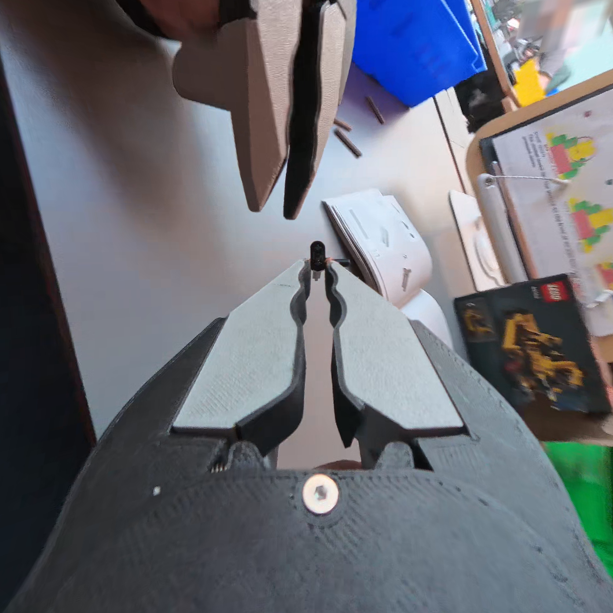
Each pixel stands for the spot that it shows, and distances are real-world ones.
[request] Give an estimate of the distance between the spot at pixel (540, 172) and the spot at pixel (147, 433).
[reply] 0.479 metres.
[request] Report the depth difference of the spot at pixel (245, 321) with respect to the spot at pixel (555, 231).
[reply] -0.261 metres.
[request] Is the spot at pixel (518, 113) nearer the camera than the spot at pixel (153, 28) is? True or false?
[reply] False.
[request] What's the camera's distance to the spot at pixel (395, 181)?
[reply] 0.347 metres.
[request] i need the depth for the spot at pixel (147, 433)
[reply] 0.066 metres.
